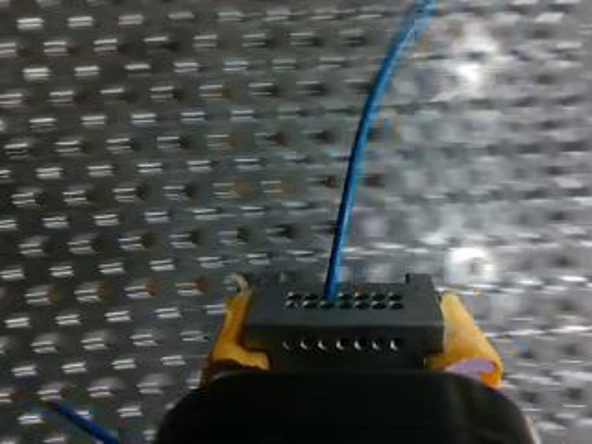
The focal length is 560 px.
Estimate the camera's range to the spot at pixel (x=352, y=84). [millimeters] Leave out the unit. 236
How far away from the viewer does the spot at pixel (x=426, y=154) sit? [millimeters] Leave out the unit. 236
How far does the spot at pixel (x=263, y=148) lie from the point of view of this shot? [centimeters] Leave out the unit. 23.5
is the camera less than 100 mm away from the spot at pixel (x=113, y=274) No.
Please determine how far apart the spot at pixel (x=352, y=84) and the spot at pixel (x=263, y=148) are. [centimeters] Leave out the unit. 4.7
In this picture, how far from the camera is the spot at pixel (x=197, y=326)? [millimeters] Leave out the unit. 235
